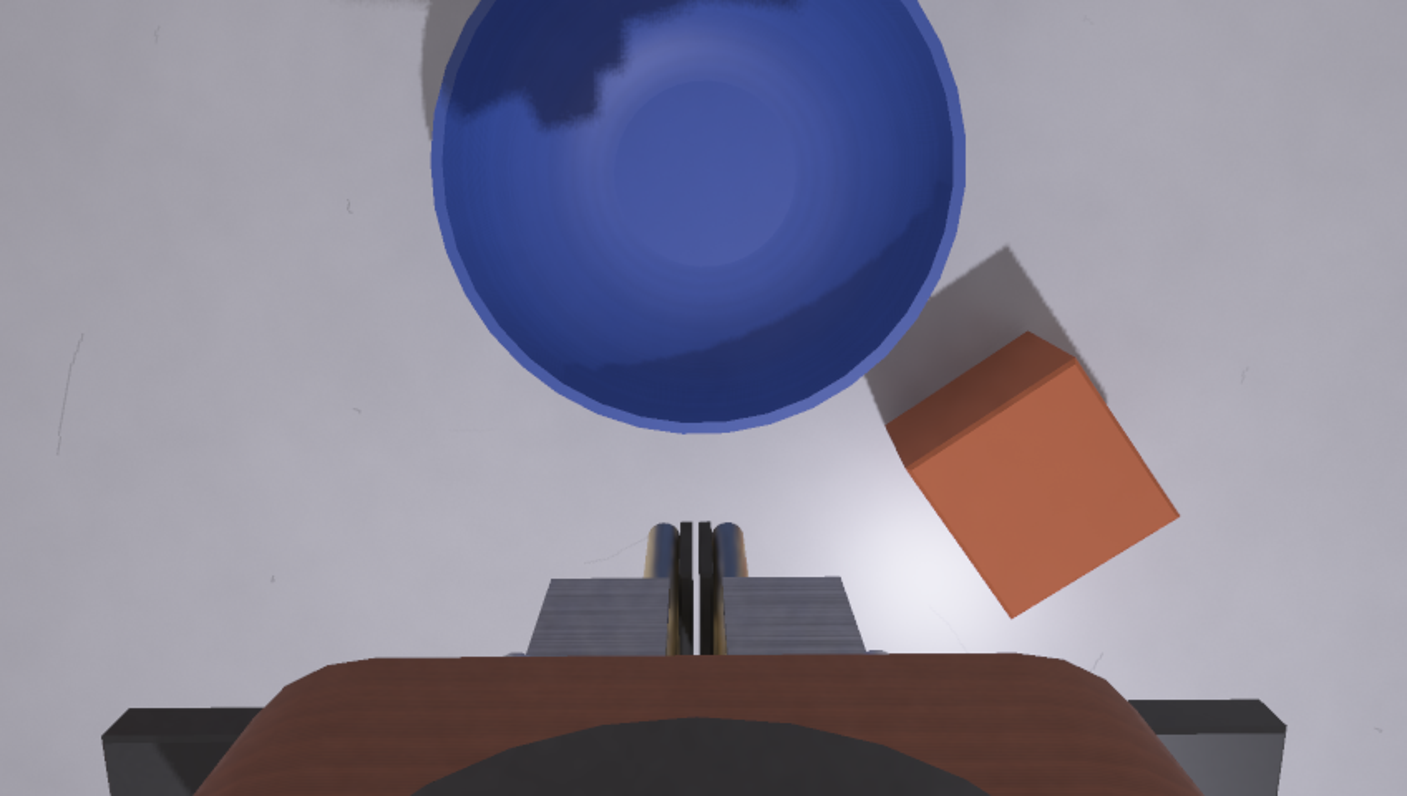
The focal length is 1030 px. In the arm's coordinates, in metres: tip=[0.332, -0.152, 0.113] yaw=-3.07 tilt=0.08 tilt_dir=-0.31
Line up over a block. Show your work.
Block: at (1029, 471)
Spot straight below the gripper: (727, 407)
Gap right in the picture ≈ 0.076 m
Gap up in the picture ≈ -0.012 m
Picture right, in the arm's axes = (cos(yaw), sin(yaw)) = (cos(-3.07), sin(-3.07)) = (-0.997, -0.072)
Picture up, in the arm's axes = (-sin(yaw), cos(yaw)) = (0.072, -0.997)
Move = gap right × picture right + gap up × picture up = 0.076 × (-0.997, -0.072) + (-0.012) × (0.072, -0.997) = (-0.077, 0.006) m
Target = tip + move = (0.332, -0.152) + (-0.077, 0.006) = (0.255, -0.146) m
Distance to move = √((-0.077)² + 0.006²) = 0.077 m
Lined up to begin with (within 0.02 m)? 0.077 ≥ 0.02, so no
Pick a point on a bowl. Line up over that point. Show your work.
Bowl: at (697, 196)
Spot straight below the gripper: (727, 407)
Gap right in the picture ≈ -0.010 m
Gap up in the picture ≈ 0.055 m
Picture right, in the arm's axes = (cos(yaw), sin(yaw)) = (cos(-3.07), sin(-3.07)) = (-0.997, -0.072)
Picture up, in the arm's axes = (-sin(yaw), cos(yaw)) = (0.072, -0.997)
Move = gap right × picture right + gap up × picture up = -0.010 × (-0.997, -0.072) + 0.055 × (0.072, -0.997) = (0.014, -0.054) m
Target = tip + move = (0.332, -0.152) + (0.014, -0.054) = (0.346, -0.206) m
Distance to move = √(0.014² + (-0.054)²) = 0.056 m
Lined up to begin with (within 0.02 m)? 0.056 ≥ 0.02, so no
